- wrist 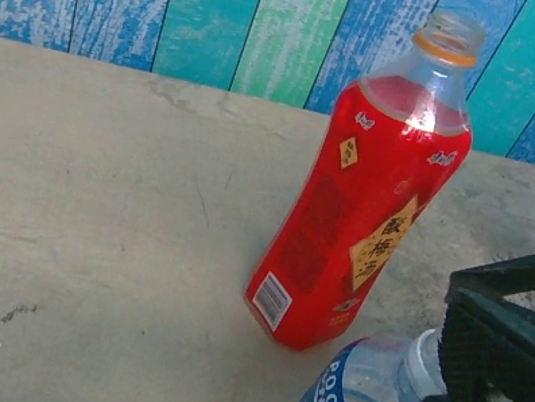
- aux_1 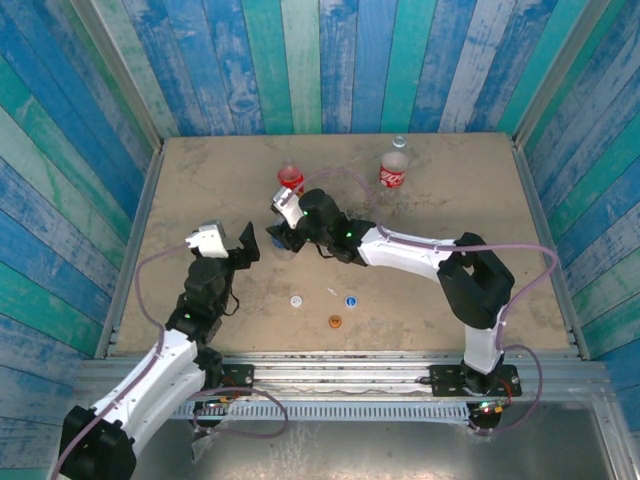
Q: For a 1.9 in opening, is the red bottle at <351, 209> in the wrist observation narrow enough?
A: nope
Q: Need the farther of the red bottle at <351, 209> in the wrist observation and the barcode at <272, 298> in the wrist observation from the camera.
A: the barcode
